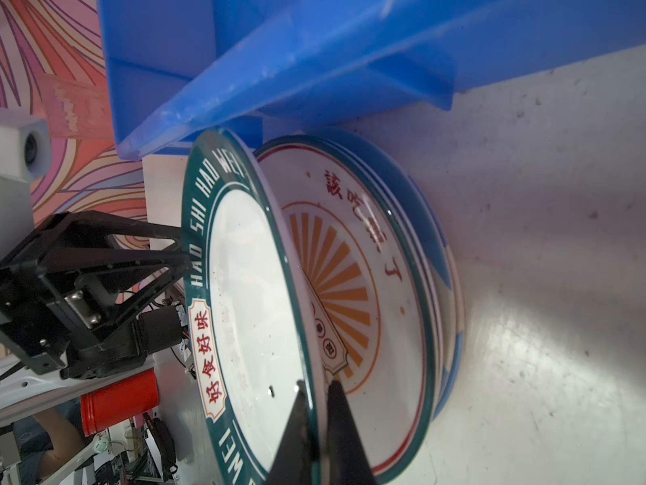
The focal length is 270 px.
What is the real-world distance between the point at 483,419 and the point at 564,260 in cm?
8.2

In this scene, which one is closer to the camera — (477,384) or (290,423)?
(290,423)

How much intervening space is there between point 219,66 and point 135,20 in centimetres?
23.1

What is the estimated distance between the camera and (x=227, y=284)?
7.55 inches

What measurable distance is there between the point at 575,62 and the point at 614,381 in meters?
0.11

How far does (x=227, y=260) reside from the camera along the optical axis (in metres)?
0.18

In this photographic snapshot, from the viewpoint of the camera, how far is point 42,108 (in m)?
0.51

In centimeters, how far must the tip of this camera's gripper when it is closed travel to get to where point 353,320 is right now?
6.7

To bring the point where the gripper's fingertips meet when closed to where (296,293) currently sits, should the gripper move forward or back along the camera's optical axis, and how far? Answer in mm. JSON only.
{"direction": "back", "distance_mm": 17}

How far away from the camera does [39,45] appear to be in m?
0.49

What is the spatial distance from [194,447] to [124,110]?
0.58 meters

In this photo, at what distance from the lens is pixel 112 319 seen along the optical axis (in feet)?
0.62

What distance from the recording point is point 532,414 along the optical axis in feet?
0.39

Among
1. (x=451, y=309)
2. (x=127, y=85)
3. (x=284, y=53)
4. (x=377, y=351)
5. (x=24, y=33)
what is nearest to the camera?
(x=284, y=53)

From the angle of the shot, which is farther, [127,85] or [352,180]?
[127,85]

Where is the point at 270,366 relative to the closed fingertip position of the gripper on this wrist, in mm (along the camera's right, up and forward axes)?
(-29, -17, 63)

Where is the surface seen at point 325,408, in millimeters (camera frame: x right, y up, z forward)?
(1, -43, 74)

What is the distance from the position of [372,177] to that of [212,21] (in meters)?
0.26

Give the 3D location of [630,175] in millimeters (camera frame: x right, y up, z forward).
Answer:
(100, 21, 89)

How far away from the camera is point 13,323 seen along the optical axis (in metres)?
0.16

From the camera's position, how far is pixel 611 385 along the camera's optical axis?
0.327 feet

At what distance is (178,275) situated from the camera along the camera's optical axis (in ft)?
0.67

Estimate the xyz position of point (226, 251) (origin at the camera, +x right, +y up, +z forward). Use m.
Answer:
(-0.066, -0.006, 0.183)

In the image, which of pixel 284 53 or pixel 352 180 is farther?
pixel 352 180

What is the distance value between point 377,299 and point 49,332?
0.701 feet

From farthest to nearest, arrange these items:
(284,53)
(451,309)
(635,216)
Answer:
(451,309)
(635,216)
(284,53)

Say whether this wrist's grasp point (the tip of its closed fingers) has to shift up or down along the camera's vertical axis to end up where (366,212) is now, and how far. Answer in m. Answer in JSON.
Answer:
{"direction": "up", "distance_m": 0.063}
